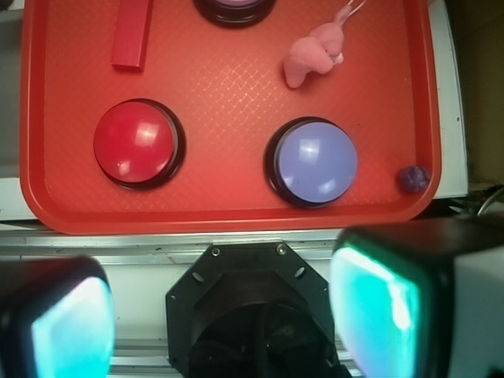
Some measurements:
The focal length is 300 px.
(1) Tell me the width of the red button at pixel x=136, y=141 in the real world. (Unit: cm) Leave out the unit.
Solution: 8.0
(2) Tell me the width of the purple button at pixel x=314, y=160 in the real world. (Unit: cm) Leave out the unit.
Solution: 7.4
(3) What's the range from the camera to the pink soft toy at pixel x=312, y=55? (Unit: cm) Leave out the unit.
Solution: 24.4
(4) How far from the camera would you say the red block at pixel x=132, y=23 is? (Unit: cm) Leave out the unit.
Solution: 28.1
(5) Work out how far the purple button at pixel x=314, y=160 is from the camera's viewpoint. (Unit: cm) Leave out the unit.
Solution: 25.5
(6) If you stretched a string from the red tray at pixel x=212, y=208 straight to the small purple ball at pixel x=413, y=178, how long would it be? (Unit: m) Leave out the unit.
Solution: 0.195
